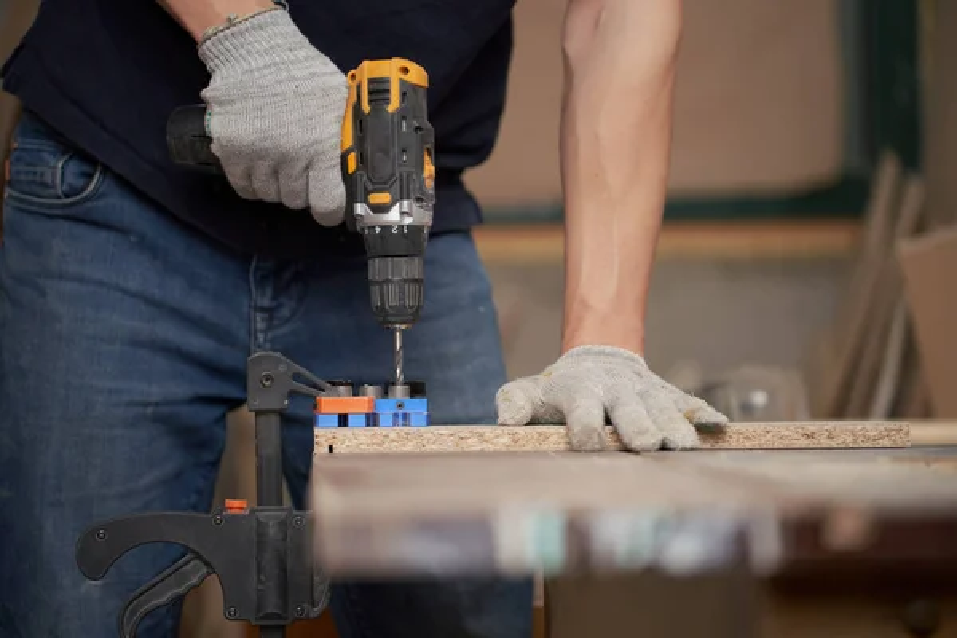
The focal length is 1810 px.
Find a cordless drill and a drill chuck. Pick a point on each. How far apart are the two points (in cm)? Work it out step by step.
Cordless drill: at (369, 182), depth ≈ 131.2 cm
Drill chuck: at (396, 289), depth ≈ 131.7 cm
Difference in the image plane ≈ 8.0 cm
Depth difference = 131.7 - 131.2 = 0.5 cm
Total distance = √(difference in the image plane² + depth difference²) = √(8.0² + 0.5²) = 8.0 cm
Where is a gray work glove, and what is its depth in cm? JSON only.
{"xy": [608, 396], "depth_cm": 128.7}
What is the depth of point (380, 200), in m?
1.309
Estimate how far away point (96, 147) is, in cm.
144.5
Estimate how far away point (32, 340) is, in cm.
142.8
